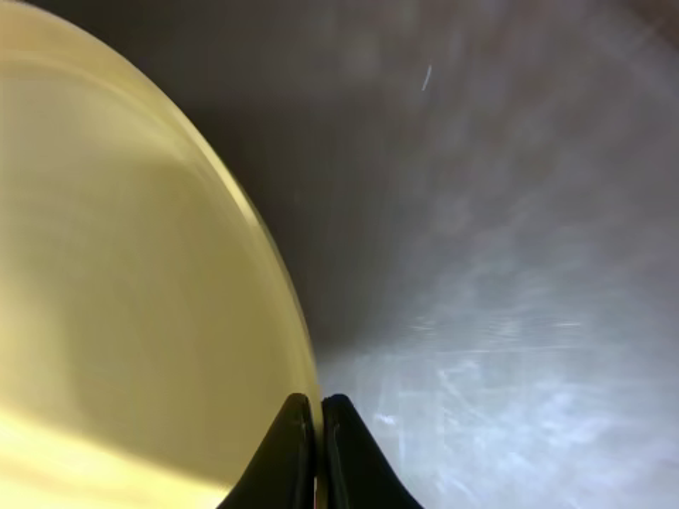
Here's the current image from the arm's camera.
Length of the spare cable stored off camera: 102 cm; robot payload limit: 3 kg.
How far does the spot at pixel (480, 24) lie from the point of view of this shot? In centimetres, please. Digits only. 14.1
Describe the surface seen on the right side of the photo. It is a grey, shiny, scratched surface that looks like metal.
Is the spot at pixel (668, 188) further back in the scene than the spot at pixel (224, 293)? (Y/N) Y.
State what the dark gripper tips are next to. The gripper tips are at the rim of the yellow dish, one on each side of it.
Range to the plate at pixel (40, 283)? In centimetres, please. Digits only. 10.0
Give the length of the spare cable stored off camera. 102 cm
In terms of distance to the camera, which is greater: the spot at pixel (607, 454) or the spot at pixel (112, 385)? spot at pixel (607, 454)
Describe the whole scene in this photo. A close-up shows part of a smooth, pale yellow round dish with a curved rim, filling the left side. The dark tips of a gripper reach in from the bottom and meet at the rim. The rest of the view is a blurry grey surface with scratches and bright reflections.
